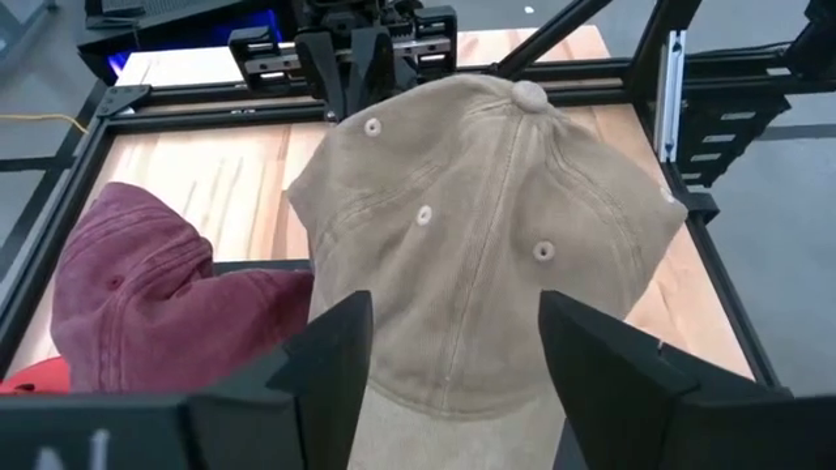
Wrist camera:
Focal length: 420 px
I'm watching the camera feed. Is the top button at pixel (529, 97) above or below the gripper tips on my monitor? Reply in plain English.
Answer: In the picture, the top button at pixel (529, 97) is above the gripper tips.
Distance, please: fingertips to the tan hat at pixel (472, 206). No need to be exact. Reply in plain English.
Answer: 0.07 metres in a straight line.
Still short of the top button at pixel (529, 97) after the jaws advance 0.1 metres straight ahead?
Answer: No
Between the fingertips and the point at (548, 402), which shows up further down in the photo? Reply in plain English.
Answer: In the photo, the point at (548, 402) appears further down.
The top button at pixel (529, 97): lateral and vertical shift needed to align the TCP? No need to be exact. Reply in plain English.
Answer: 0.03 metres to the right and 0.05 metres up in the gripper's frame.
